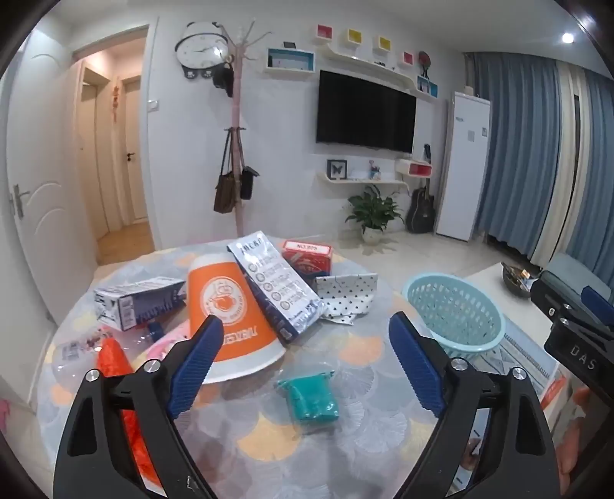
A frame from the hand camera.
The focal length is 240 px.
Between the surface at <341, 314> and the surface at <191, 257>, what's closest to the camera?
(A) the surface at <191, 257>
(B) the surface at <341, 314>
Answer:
B
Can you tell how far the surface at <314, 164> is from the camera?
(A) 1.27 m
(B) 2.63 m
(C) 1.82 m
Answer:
C
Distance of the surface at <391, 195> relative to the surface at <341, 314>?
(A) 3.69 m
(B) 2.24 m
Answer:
B
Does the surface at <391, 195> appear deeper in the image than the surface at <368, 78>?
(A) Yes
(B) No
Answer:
A
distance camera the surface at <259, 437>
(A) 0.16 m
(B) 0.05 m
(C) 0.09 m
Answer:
A
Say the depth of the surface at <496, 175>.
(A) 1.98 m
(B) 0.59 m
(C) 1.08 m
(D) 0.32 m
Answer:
A
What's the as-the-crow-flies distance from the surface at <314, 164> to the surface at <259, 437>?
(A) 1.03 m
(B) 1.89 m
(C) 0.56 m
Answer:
B
